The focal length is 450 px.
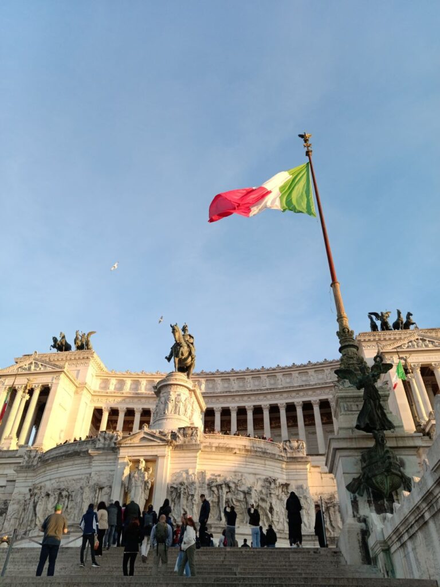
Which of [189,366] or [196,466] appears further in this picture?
[189,366]

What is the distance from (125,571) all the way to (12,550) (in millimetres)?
7194

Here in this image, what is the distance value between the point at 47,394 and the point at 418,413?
166 ft

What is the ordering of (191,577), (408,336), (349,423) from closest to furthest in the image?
(191,577) < (349,423) < (408,336)

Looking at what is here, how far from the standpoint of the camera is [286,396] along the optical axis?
223 feet

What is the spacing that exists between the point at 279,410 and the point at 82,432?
29.2 m

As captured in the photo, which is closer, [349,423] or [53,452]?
[349,423]

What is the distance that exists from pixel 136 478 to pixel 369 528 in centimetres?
1498

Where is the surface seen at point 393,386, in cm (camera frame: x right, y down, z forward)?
(1750, 937, 4562)

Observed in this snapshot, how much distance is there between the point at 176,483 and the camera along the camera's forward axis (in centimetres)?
2284

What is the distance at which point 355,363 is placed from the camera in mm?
14086

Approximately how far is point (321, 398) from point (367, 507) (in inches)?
2231

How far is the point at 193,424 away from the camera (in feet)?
96.4

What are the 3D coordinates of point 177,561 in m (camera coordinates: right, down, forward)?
(-1.03, 6.53, 11.05)

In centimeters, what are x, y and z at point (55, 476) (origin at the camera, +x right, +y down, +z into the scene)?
(-954, 1057, 2627)

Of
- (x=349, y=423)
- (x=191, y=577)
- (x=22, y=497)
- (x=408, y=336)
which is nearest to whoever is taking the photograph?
(x=191, y=577)

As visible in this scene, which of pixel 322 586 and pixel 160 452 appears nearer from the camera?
pixel 322 586

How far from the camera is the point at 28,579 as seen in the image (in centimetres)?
923

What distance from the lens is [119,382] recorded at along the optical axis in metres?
73.4

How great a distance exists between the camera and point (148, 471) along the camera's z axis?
23281 millimetres

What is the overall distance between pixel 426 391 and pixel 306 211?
47322 mm

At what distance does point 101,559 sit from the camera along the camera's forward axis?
14.0 metres

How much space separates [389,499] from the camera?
1102 cm
